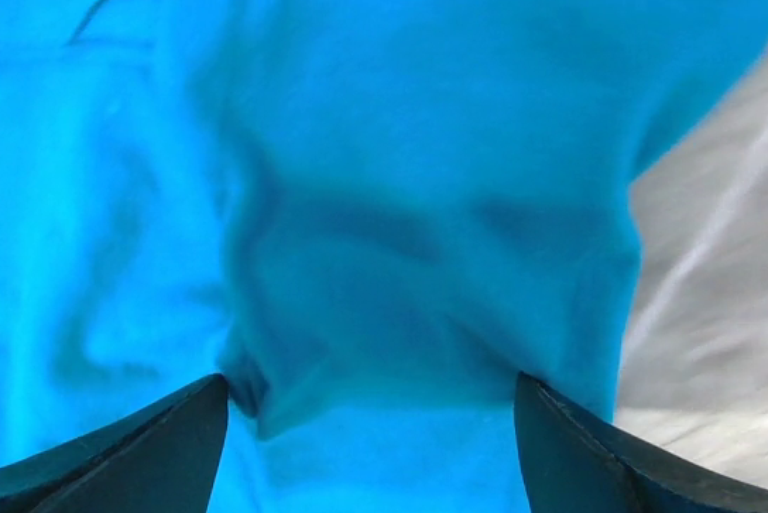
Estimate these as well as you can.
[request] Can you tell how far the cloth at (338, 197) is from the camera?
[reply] 5.0 inches.
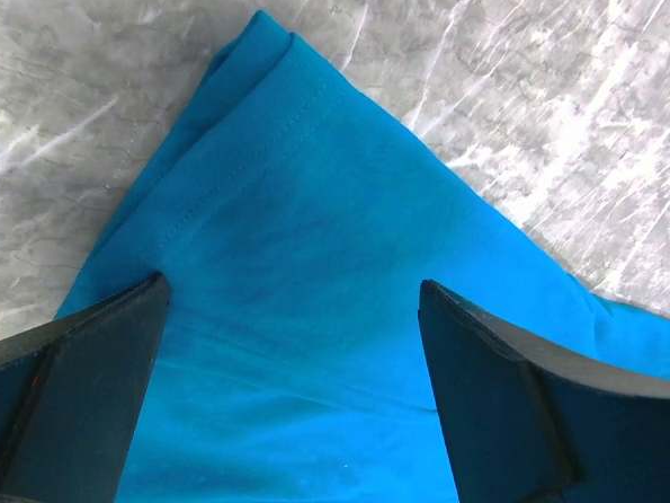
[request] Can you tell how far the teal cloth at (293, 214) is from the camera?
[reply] 6.1 inches.
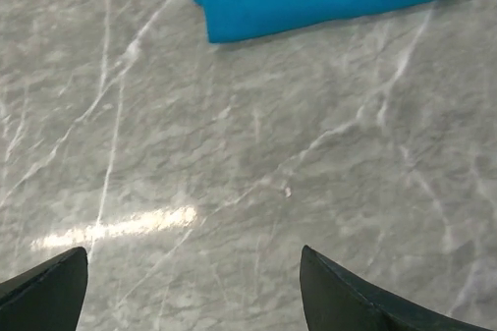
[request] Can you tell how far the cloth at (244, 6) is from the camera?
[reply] 11.5 inches.
